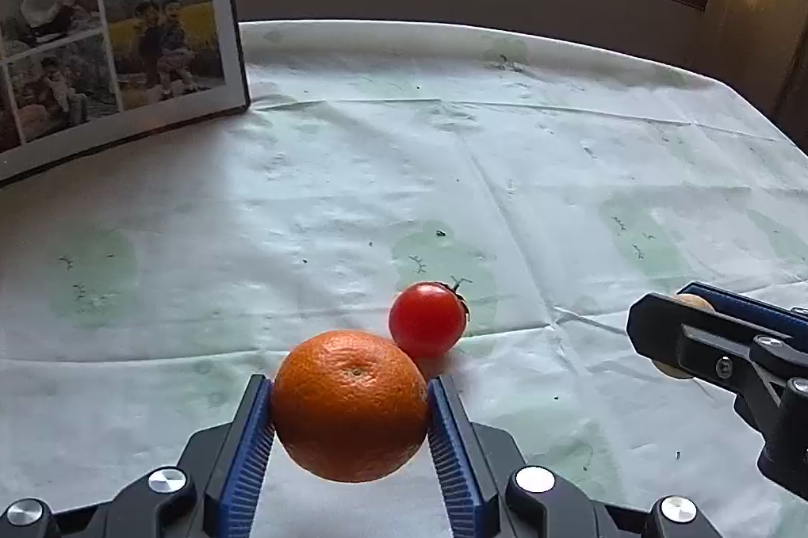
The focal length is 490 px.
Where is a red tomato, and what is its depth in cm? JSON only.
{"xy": [429, 314], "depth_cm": 16.5}
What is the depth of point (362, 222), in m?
0.226
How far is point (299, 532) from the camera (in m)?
0.128
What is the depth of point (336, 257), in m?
0.209
